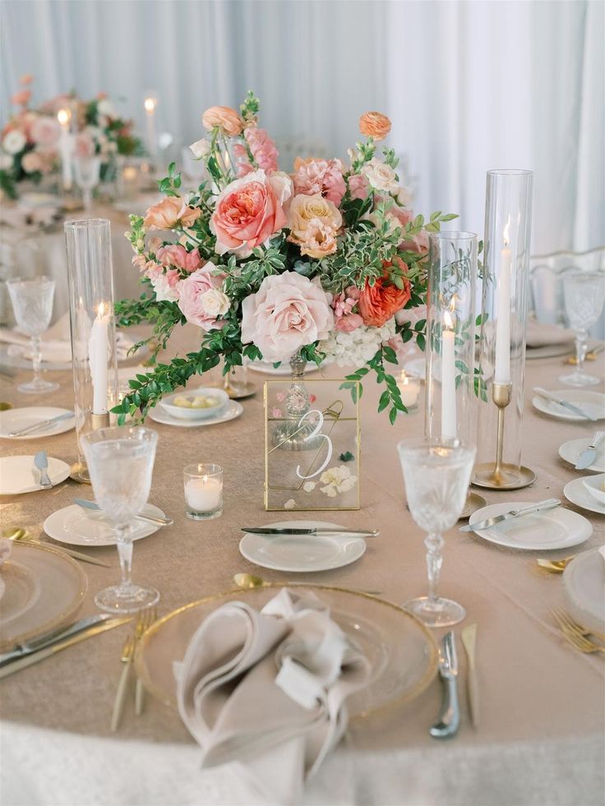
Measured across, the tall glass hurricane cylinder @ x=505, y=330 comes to six centimetres.
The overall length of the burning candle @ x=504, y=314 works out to twenty-three centimetres.
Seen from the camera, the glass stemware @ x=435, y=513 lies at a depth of one hundred sixty-five centimetres.
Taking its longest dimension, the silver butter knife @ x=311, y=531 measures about eighteen centimetres.
